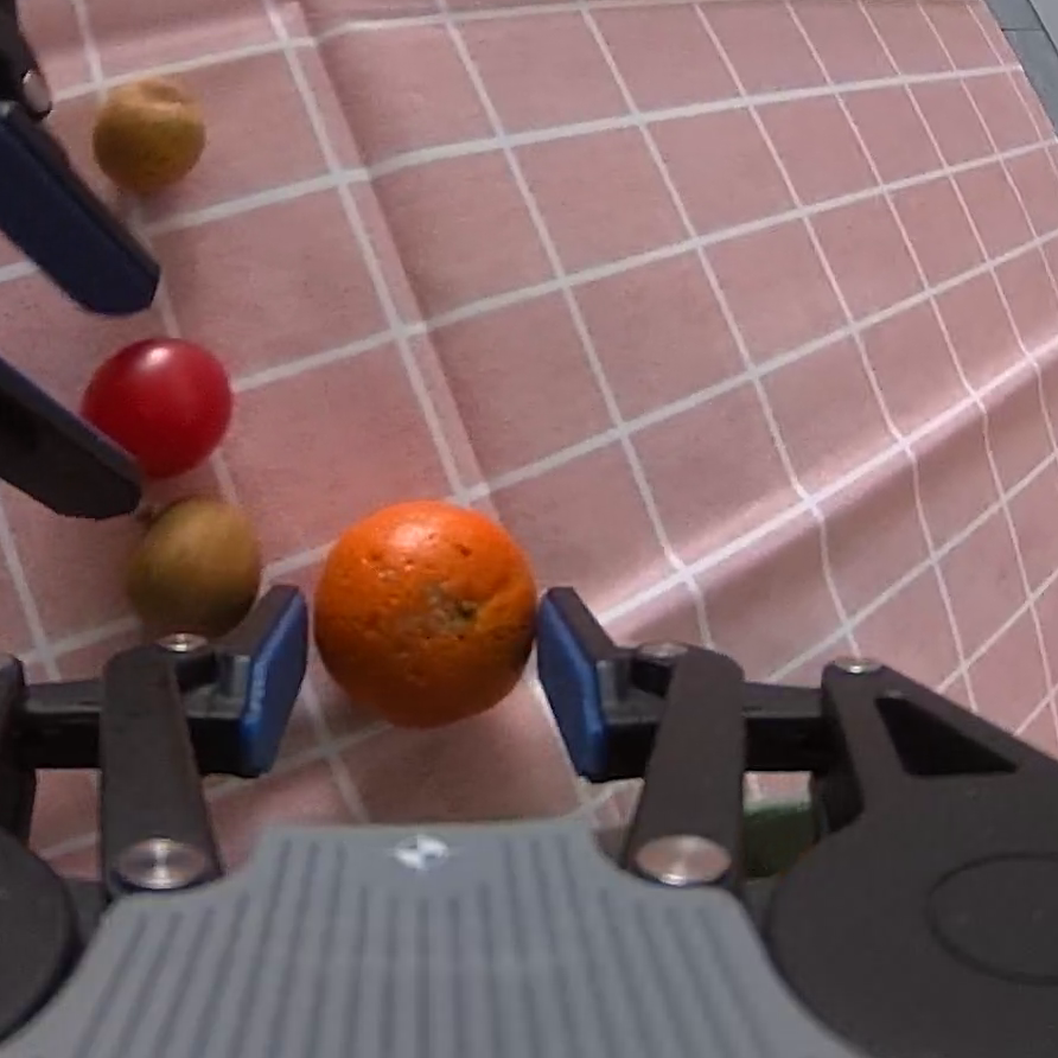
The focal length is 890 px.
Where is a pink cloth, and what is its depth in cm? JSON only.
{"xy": [630, 195], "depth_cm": 22.8}
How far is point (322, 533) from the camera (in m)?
0.18
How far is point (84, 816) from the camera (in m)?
0.15
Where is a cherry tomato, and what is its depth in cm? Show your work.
Position in the image: (155, 397)
Endpoints: (115, 354), (213, 449)
Span in pixels = √((213 − 115)² + (449 − 354)²) = 136 px
Real span ≈ 2.5 cm
Depth = focal length × real span / span in pixels = 890 × 2.5 / 136 = 16.4 cm
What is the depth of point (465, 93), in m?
0.22
